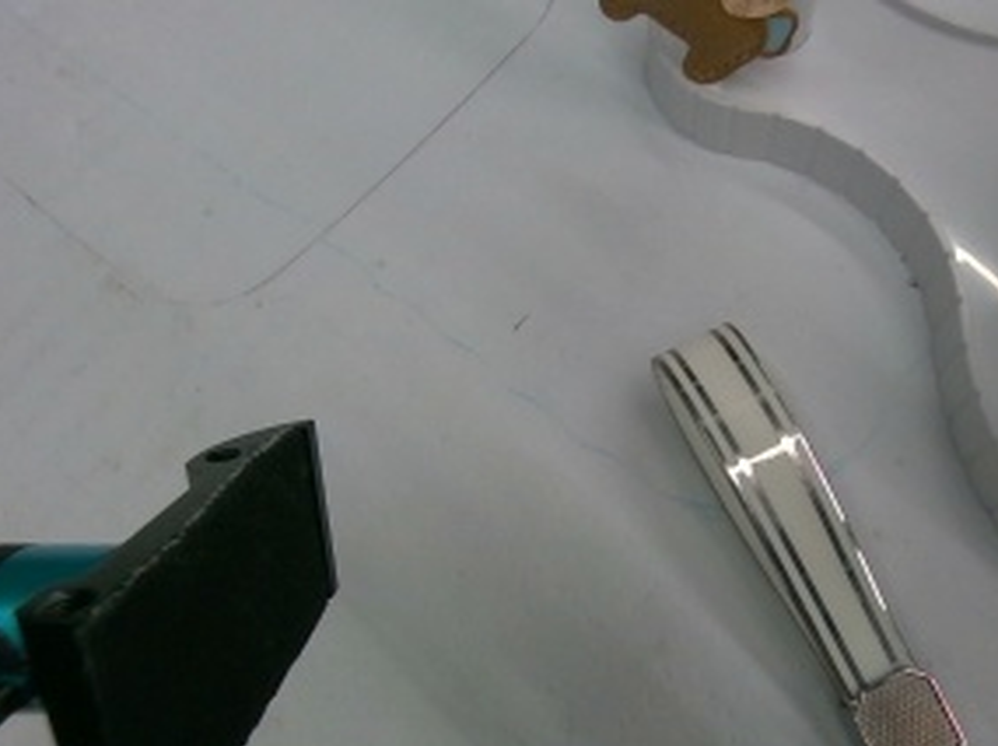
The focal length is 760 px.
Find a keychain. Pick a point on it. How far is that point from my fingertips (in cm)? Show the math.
Where the fingertips would meet: at (665, 463), depth: about 11.2 cm
Keychain: at (733, 415), depth: about 14.1 cm
Ahead = object depth - fingertip depth = 14.1 - 11.2 = 2.9 cm
Right of the fingertips: about 1.5 cm
Down from the fingertips: about -0.7 cm
Total distance = sqrt(ahead^2 + right^2 + down^2) = sqrt(2.9^2 + 1.5^2 + (-0.7)^2) = 3.3 cm
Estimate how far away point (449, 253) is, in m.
0.181
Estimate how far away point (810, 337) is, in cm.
16.8
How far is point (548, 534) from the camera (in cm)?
15.6
